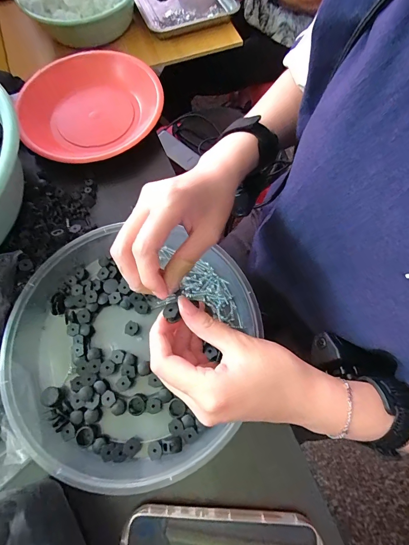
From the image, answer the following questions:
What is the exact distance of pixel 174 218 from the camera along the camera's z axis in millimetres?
204

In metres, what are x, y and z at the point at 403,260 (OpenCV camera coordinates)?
(0.117, -0.008, 0.173)

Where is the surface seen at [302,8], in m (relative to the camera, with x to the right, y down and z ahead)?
(0.309, -0.828, 0.868)

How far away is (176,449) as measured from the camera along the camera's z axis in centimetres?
27.0

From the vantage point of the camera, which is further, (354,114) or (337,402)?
(337,402)

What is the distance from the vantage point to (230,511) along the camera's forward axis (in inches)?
10.23

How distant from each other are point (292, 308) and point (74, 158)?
1.059 ft

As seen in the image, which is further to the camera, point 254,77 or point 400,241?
point 254,77

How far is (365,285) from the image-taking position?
20.9 centimetres

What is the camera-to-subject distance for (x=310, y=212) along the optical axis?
0.743 ft

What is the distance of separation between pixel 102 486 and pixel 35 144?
36.9 centimetres

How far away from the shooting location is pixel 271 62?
0.966m

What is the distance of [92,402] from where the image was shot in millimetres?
284

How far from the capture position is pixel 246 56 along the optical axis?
928mm

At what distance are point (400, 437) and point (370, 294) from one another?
0.385 ft

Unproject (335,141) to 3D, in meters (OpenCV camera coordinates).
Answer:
(0.087, -0.087, 0.189)

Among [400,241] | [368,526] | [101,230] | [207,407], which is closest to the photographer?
[400,241]

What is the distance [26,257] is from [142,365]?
0.180 m

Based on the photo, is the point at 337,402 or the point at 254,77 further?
the point at 254,77

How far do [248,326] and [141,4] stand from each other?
986 mm

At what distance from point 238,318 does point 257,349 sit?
96mm

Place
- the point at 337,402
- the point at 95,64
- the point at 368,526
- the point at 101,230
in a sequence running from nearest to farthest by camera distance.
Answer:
the point at 337,402 → the point at 101,230 → the point at 95,64 → the point at 368,526

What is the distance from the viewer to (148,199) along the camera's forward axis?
21.3 cm
